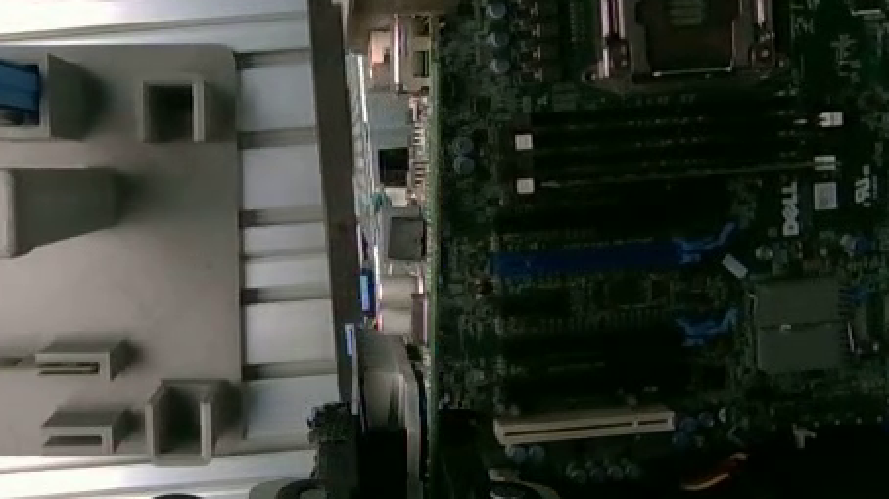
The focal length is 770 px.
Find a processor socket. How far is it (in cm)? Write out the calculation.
Location: (686, 0)
Edge pixels: (599, 15), (769, 3)
Size in pixels = sqrt((769 - 599)^2 + (15 - 3)^2) = 170 px
Real size: about 8.4 cm
Depth = focal length * real size / size in pixels = 770 * 8.4 / 170 = 38.0 cm
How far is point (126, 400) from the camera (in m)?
0.393
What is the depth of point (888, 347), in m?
0.384
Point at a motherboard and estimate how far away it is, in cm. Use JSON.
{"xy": [707, 184], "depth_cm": 37.6}
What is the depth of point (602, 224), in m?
0.376
